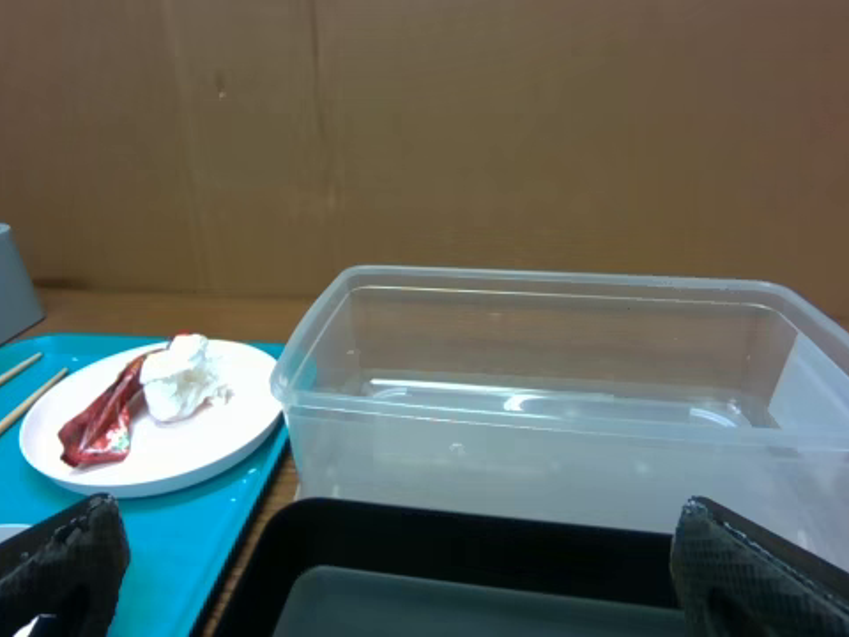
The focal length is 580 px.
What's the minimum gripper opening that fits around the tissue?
5.8 centimetres

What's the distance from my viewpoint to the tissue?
42.4 centimetres

